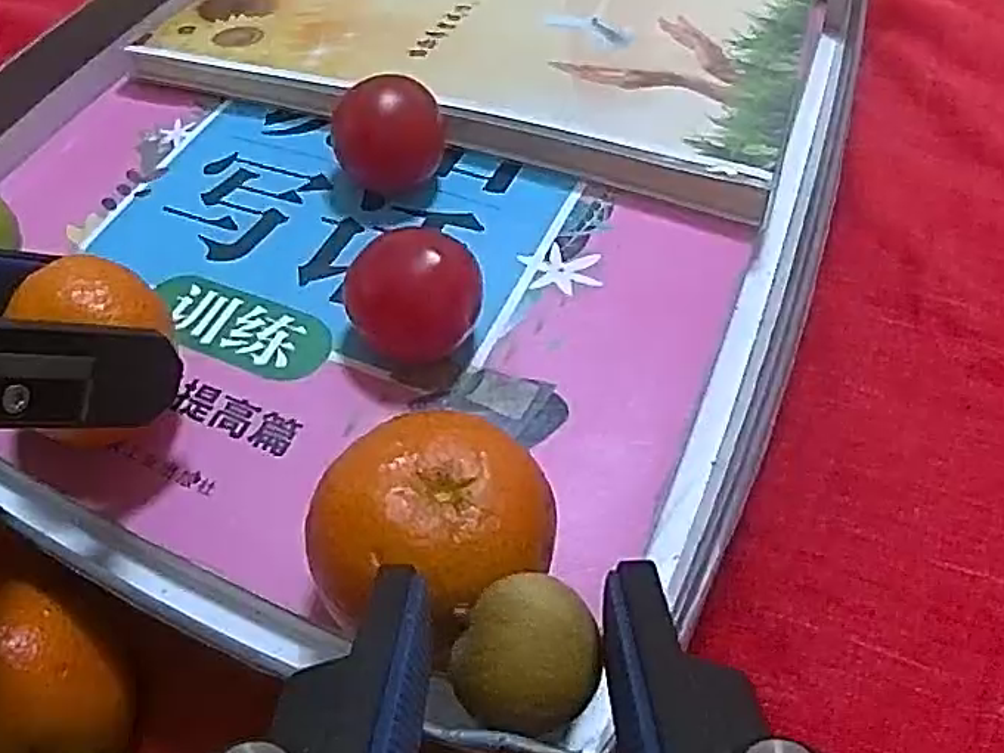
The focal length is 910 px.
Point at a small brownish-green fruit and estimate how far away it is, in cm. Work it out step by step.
Position in the image: (530, 647)
Opposite edges: (495, 729), (564, 583)
Span in the image = sqrt((564 - 495)^2 + (729 - 583)^2) = 161 px
True span ≈ 2.2 cm
Depth = focal length * true span / span in the image = 910 * 2.2 / 161 = 12.4 cm
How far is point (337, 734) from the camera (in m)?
0.078
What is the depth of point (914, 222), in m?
0.227
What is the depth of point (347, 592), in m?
0.136
